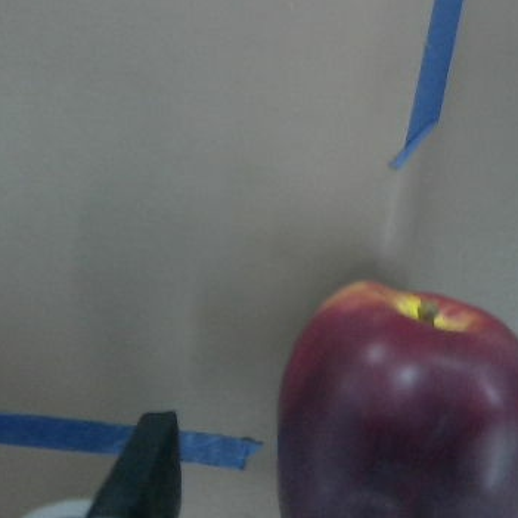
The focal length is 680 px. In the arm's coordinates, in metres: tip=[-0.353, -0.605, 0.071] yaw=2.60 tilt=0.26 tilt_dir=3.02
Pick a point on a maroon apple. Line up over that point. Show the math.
Maroon apple: at (412, 411)
Spot straight below the gripper: (373, 412)
Error right in the image ~ 0.009 m
Error up in the image ~ 0.000 m
Image right, in the arm's axes = (cos(yaw), sin(yaw)) = (cos(2.60), sin(2.60)) = (-0.857, 0.516)
Image up, in the arm's axes = (-sin(yaw), cos(yaw)) = (-0.516, -0.857)
Move = error right * image right + error up * image up = 0.009 * (-0.857, 0.516) + 0.000 * (-0.516, -0.857) = (-0.008, 0.005) m
Target = tip + move = (-0.353, -0.605) + (-0.008, 0.005) = (-0.361, -0.600) m
Length of the move = sqrt((-0.008)**2 + 0.005**2) = 0.009 m
Already lined up (within 0.02 m)? 0.009 < 0.02, so yes
